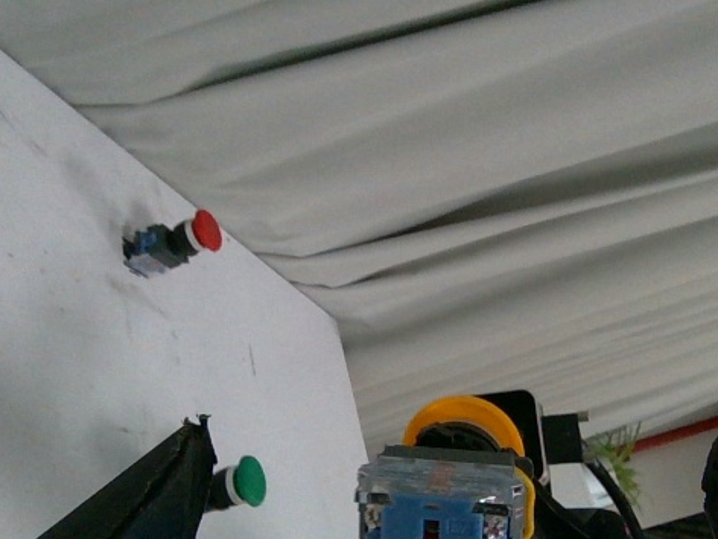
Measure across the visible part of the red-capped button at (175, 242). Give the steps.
Real size: about 8.3 cm
Edge pixels: (124, 259), (219, 228)
Apparent size = sqrt((219 - 124)^2 + (259 - 228)^2) = 100 px
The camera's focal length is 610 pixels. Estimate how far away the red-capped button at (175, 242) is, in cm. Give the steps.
Depth = focal length * real size / apparent size = 610 * 8.3 / 100 = 50.6 cm
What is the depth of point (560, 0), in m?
0.47
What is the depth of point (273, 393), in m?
0.71
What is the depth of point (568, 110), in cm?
61.4
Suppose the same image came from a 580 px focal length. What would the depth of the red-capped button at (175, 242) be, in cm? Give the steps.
Depth = focal length * real size / apparent size = 580 * 8.3 / 100 = 48.1 cm
